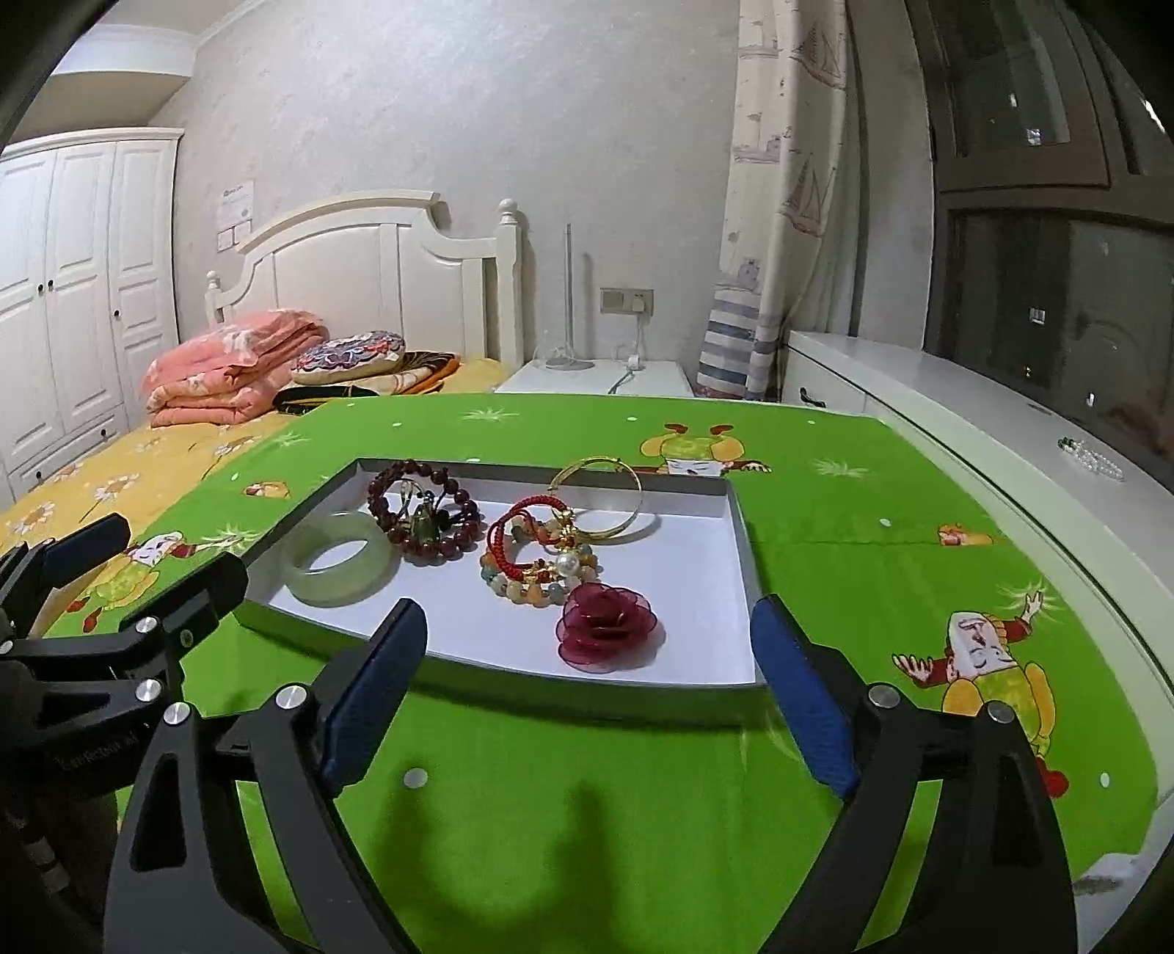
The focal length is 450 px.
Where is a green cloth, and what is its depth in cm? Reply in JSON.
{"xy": [544, 836], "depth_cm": 12.6}
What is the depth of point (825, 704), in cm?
7.0
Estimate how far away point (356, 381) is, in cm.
110.6
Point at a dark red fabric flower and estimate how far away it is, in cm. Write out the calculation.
Position in the image: (605, 621)
Edges: (563, 613), (643, 644)
Span in pixels = sqrt((643 - 563)^2 + (644 - 613)^2) = 86 px
Physical span: about 4.0 cm
Distance from the camera = focal length * physical span / span in pixels = 450 * 4.0 / 86 = 20.9 cm
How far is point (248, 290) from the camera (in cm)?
141.6
